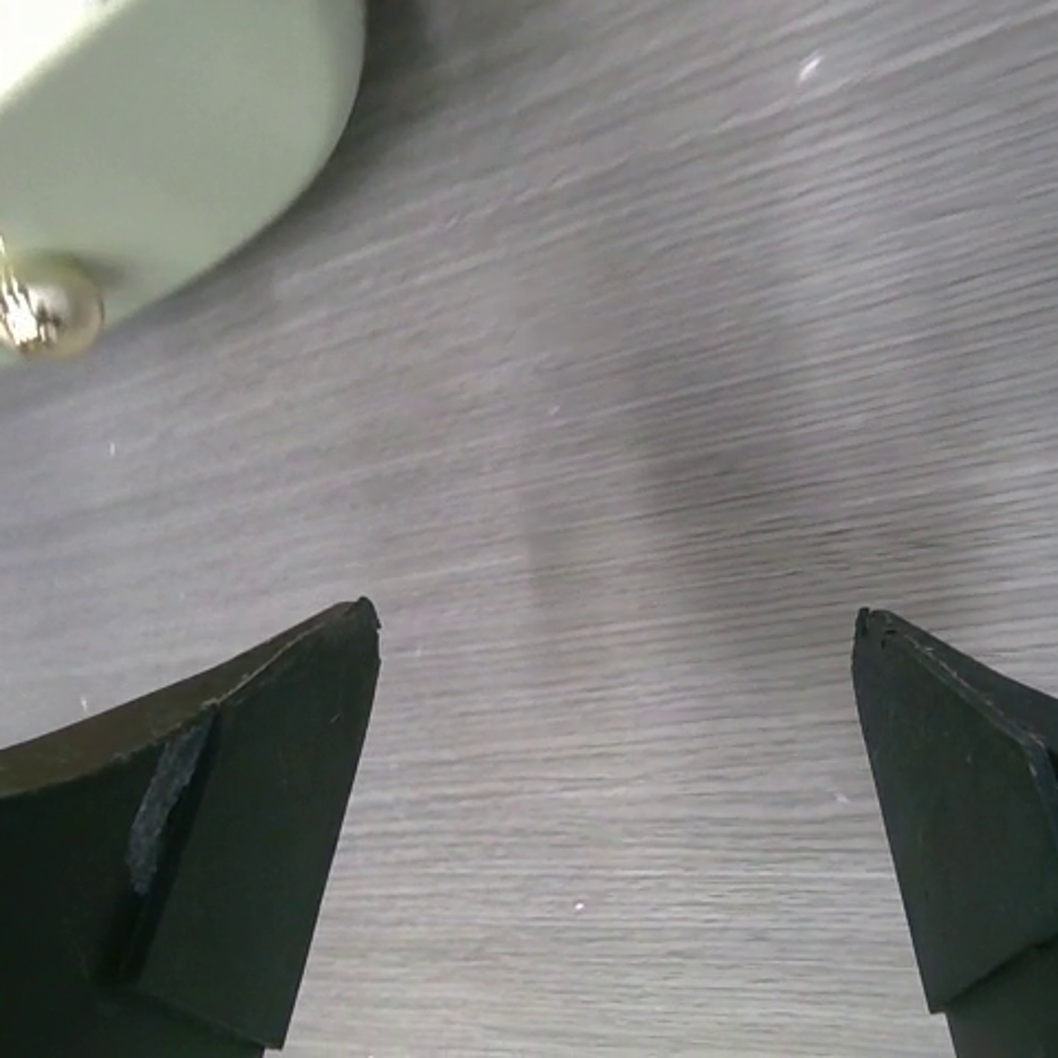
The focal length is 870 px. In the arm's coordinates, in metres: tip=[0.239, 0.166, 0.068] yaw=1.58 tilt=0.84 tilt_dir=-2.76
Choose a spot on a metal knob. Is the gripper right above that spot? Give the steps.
Metal knob: at (40, 307)
Where the gripper would land: (701, 584)
Gap right in the image ≈ -0.118 m
Gap up in the image ≈ 0.059 m
Image right, in the arm's axes = (cos(yaw), sin(yaw)) = (cos(1.58), sin(1.58)) = (-0.009, 1.000)
Image up, in the arm's axes = (-sin(yaw), cos(yaw)) = (-1.000, -0.009)
Move = gap right * image right + gap up * image up = -0.118 * (-0.009, 1.000) + 0.059 * (-1.000, -0.009) = (-0.058, -0.119) m
Target = tip + move = (0.239, 0.166) + (-0.058, -0.119) = (0.181, 0.047) m
Length of the move = sqrt((-0.058)^2 + (-0.119)^2) = 0.132 m
Lined up (within 0.02 m)? 0.132 >= 0.02, so no
